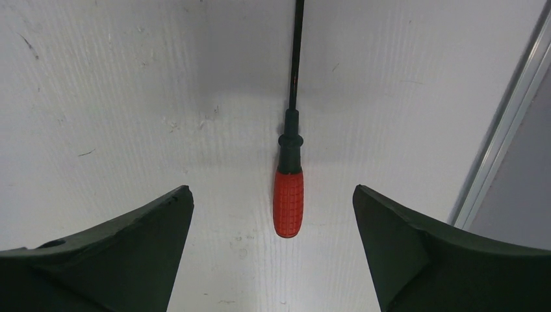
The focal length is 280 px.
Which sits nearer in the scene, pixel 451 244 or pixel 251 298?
pixel 451 244

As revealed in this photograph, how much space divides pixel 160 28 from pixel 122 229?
0.381 ft

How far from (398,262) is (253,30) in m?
0.135

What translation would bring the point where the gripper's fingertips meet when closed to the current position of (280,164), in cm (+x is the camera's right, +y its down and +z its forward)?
(0.4, -1.2, 4.1)

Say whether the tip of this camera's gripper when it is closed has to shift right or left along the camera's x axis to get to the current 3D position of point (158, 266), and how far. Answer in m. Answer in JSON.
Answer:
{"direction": "left", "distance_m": 0.044}

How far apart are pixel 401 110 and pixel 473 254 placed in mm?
144

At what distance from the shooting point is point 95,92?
0.556 feet

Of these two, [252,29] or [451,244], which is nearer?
[451,244]

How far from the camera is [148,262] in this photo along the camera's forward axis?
3.89 inches

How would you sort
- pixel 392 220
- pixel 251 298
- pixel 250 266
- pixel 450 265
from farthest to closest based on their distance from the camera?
pixel 251 298, pixel 250 266, pixel 392 220, pixel 450 265

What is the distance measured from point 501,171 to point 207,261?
26.6cm

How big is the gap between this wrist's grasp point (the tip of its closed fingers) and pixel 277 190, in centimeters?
4.8

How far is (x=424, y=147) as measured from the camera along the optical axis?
205 mm

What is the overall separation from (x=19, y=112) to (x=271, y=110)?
0.514ft

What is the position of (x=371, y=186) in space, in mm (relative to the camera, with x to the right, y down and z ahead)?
(76, 24, 220)

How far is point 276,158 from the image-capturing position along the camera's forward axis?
0.201m

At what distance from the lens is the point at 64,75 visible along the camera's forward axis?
6.43 inches

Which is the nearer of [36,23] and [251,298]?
[36,23]

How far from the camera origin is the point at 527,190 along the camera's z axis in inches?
9.44

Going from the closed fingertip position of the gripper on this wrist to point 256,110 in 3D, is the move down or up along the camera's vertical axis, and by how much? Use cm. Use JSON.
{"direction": "up", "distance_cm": 4.7}

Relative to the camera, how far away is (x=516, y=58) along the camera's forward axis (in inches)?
6.94

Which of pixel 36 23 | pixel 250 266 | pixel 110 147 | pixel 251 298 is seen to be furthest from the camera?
pixel 251 298

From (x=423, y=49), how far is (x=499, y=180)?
0.151 metres

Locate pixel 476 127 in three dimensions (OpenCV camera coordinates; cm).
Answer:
(14.4, -2.0, 20.0)

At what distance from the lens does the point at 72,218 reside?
219 millimetres

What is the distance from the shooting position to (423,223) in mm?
92

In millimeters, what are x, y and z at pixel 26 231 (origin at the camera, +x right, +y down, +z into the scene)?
(-200, 61, 222)
